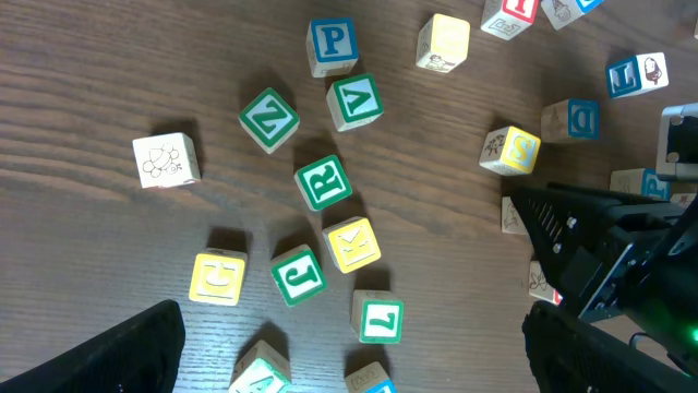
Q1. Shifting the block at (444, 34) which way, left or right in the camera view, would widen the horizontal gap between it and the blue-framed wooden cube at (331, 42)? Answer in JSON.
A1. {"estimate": "right"}

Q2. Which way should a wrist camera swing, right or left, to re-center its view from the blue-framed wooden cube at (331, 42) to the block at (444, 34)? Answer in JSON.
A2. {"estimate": "right"}

